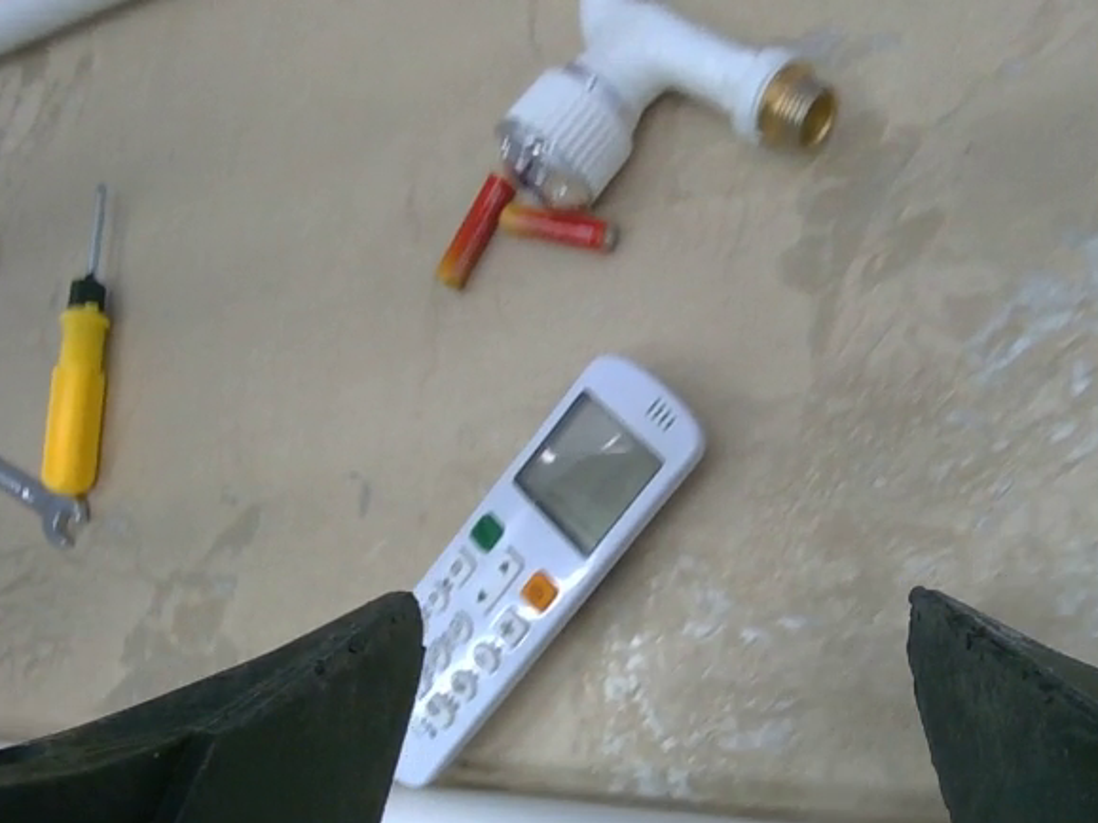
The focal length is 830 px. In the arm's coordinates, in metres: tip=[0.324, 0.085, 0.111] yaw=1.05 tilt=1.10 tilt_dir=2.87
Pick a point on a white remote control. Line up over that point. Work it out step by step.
White remote control: at (613, 450)
Spot straight below the gripper: (804, 628)
Offset right in the image ≈ -0.048 m
Offset up in the image ≈ 0.050 m
Image right, in the arm's axes = (cos(yaw), sin(yaw)) = (cos(1.05), sin(1.05)) = (0.498, 0.867)
Image up, in the arm's axes = (-sin(yaw), cos(yaw)) = (-0.867, 0.498)
Move = offset right × image right + offset up × image up = -0.048 × (0.498, 0.867) + 0.050 × (-0.867, 0.498) = (-0.067, -0.017) m
Target = tip + move = (0.324, 0.085) + (-0.067, -0.017) = (0.257, 0.068) m
Distance to move = √((-0.067)² + (-0.017)²) = 0.069 m
Lined up before the move (within 0.02 m)? 0.069 ≥ 0.02, so no
